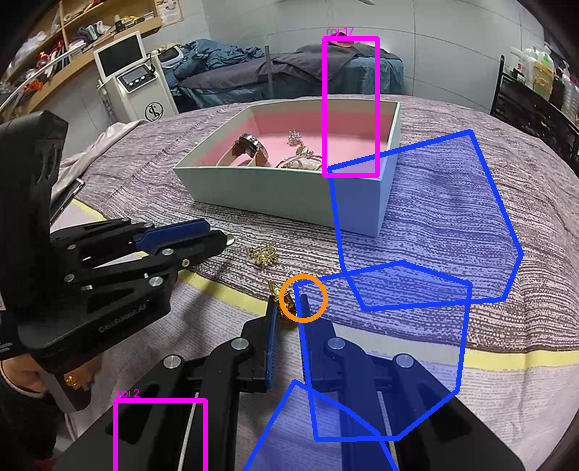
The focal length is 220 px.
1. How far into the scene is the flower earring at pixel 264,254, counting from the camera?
15.4 centimeters from the camera.
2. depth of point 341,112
Point 341,112 sits about 21.5 centimeters away.
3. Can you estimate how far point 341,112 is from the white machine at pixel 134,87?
140.2 centimeters
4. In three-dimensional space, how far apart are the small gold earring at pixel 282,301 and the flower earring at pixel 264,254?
I'd say 4.6 centimeters.
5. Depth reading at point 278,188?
Depth: 15.0 centimeters.
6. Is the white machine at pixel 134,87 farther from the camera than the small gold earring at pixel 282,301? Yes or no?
Yes.
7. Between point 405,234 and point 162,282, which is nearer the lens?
It's point 162,282.
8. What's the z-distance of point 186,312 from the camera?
Its depth is about 14.0 centimeters.
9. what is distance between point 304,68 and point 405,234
The distance is about 78.1 centimeters.
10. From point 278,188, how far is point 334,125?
Approximately 14.5 centimeters.
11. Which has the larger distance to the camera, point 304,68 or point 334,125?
It would be point 304,68.
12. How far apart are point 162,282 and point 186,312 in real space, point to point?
Close to 6.0 centimeters.
